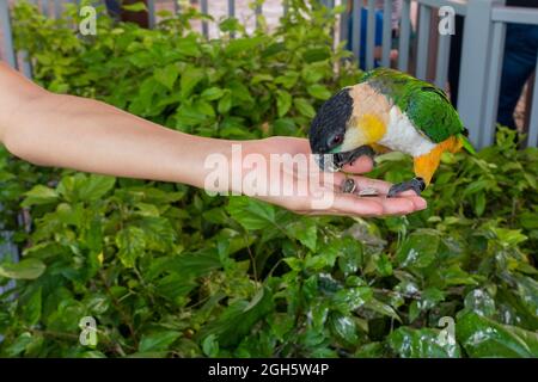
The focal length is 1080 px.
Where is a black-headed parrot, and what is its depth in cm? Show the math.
Position in the image: (389, 124)
Edge pixels: (312, 122), (465, 129)
Apparent size = √((465 - 312)² + (129 - 122)²) = 153 px
Actual size ≈ 13.8 cm
Distance = focal length × actual size / apparent size = 1080 × 13.8 / 153 = 97.4 cm
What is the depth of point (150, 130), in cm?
99.8
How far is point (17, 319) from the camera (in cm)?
112.4
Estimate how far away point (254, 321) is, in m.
1.069
